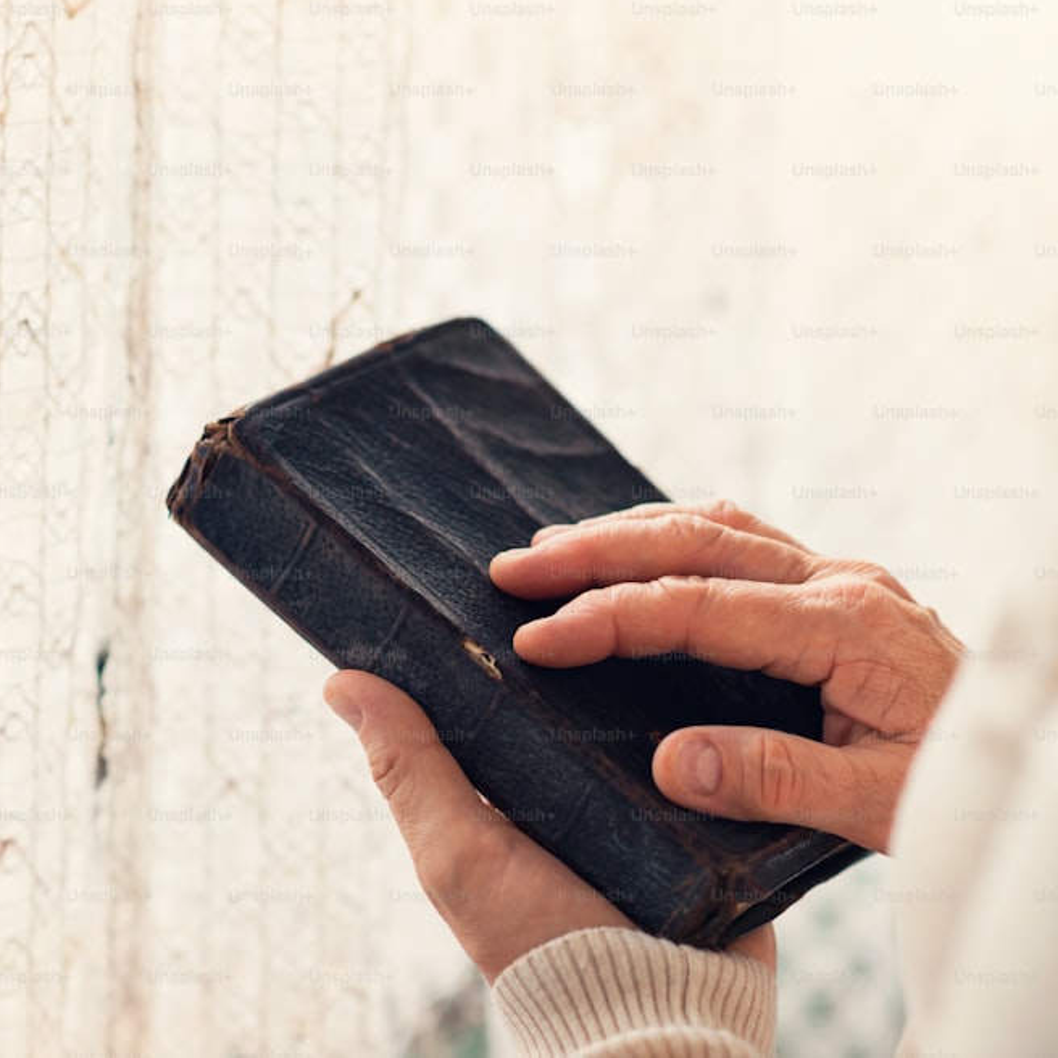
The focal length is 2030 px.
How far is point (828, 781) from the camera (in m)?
0.465
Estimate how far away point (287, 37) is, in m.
0.637
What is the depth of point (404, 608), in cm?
46.1
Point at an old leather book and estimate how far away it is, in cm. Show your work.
Pixel: (434, 624)
Edge pixels: (289, 387), (773, 915)
Size in pixels = √((773 - 289)² + (915 - 387)²) = 716 px
Physical size ≈ 16.5 cm
Distance = focal length · physical size / size in pixels = 2030 · 16.5 / 716 = 46.8 cm
